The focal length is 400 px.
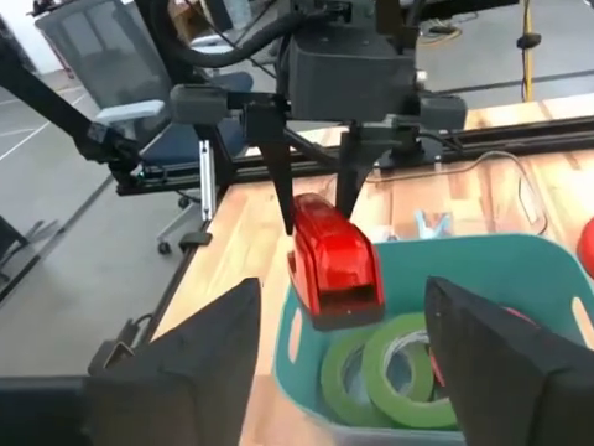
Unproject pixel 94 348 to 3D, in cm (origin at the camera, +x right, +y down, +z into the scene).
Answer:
(-89.8, 55.8, 178.8)

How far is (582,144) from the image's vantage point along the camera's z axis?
2.112 ft

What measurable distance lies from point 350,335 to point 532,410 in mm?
427

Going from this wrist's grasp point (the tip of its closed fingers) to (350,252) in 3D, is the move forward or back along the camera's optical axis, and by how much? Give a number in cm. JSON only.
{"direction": "forward", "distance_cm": 10.3}

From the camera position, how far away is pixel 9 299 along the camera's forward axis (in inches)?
87.82

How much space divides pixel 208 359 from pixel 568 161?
0.742 m

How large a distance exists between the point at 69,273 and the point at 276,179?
2.398 meters

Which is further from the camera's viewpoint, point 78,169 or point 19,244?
point 78,169

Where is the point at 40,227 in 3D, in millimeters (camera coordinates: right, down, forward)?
(-1732, 29, 2729)

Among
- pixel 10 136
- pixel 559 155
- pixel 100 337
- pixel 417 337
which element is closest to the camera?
pixel 417 337

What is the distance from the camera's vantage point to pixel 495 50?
309.4cm

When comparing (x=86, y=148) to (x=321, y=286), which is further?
(x=86, y=148)

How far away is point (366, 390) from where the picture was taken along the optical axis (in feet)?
1.301

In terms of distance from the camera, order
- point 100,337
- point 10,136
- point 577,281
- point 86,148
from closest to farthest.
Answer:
point 577,281 < point 86,148 < point 100,337 < point 10,136

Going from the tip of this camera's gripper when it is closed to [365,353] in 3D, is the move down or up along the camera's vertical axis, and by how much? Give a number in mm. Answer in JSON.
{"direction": "down", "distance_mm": 121}

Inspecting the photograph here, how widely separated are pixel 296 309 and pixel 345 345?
0.083m

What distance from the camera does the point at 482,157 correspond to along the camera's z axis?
69.3cm

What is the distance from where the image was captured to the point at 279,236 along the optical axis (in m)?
0.684

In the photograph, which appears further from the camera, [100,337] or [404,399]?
[100,337]

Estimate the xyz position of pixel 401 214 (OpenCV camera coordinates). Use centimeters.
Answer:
(17.0, -1.3, 64.4)

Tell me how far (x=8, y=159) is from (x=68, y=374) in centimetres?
319.3

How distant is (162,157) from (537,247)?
1.526 m

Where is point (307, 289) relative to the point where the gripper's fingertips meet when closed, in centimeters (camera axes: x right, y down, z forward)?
(-0.8, 1.7, 11.2)

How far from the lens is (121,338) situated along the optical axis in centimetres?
54.3

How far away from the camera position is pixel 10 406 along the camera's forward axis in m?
0.035

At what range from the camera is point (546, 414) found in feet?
0.196

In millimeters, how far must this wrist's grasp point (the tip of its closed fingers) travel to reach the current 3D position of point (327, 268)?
99
